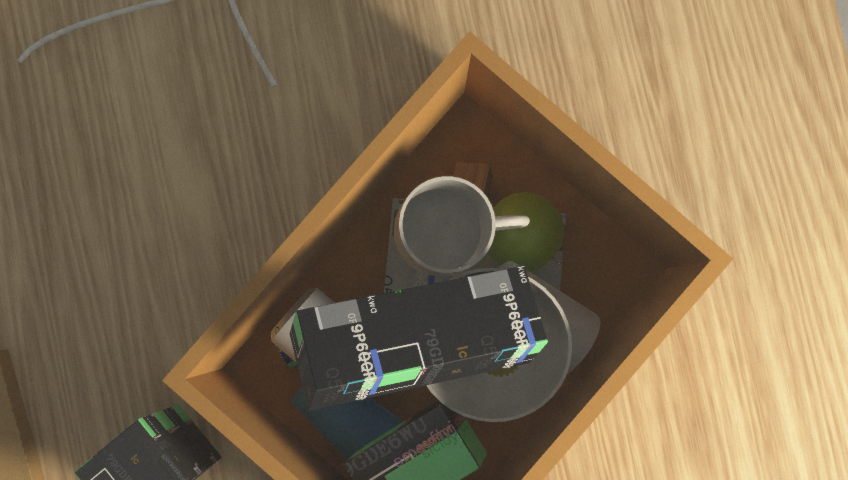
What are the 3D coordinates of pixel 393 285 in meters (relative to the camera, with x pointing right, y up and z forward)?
(-0.030, -0.045, 1.402)

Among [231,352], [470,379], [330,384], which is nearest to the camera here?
[330,384]

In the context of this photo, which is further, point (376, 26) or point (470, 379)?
point (376, 26)

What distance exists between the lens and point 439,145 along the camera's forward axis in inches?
56.36

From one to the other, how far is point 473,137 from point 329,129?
147 millimetres

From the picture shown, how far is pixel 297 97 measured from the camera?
1.437 metres

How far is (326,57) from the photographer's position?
56.67 inches

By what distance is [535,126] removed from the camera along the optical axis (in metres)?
1.292

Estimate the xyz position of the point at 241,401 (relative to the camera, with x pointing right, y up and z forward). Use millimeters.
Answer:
(-173, -153, 1333)

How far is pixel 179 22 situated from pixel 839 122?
2.234 ft

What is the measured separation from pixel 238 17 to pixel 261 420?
413 mm

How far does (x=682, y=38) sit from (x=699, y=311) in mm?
279

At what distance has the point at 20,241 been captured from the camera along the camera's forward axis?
143.0cm

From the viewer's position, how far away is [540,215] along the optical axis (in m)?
1.331

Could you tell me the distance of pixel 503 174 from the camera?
4.692 feet

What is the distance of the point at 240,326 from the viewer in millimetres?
1272

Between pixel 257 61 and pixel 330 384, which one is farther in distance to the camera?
pixel 257 61

